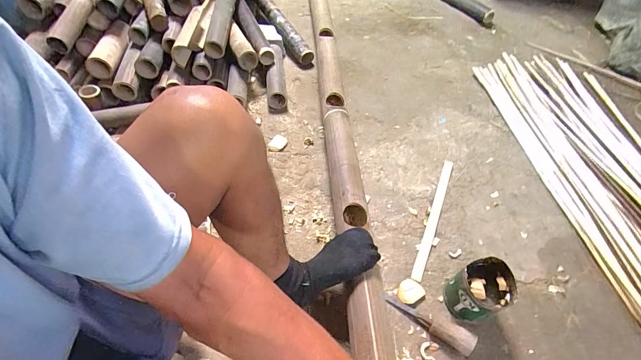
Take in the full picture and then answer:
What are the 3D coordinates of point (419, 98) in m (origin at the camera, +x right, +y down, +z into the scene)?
(0.346, -0.285, 1.139)

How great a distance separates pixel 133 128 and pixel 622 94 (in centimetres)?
155.1

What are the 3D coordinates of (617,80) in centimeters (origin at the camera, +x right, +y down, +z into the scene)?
(110.5, -37.0, 123.1)

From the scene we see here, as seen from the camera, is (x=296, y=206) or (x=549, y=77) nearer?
(x=296, y=206)

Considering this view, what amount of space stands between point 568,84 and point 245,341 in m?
1.410

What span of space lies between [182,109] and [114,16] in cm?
93.9

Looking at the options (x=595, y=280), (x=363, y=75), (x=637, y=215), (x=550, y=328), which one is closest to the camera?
(x=550, y=328)

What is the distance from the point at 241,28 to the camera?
1.168m

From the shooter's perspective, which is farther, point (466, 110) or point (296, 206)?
point (466, 110)

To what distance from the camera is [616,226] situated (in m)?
0.830

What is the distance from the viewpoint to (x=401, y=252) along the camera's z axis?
76.5 centimetres

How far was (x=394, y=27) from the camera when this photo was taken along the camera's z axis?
58.37 inches

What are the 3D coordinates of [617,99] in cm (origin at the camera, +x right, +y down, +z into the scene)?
(104.7, -28.3, 116.6)

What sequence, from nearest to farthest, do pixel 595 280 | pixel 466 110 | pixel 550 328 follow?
pixel 550 328, pixel 595 280, pixel 466 110

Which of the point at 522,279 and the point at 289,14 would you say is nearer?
the point at 522,279

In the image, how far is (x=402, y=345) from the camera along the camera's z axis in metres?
0.640

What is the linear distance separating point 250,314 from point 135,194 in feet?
0.495

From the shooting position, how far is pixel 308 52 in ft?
3.985

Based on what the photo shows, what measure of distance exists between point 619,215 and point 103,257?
1103 mm

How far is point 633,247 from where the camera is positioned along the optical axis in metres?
0.791

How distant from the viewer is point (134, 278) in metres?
0.244

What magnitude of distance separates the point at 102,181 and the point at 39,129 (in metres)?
0.047

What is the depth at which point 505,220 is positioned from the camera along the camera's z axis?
83.2 centimetres
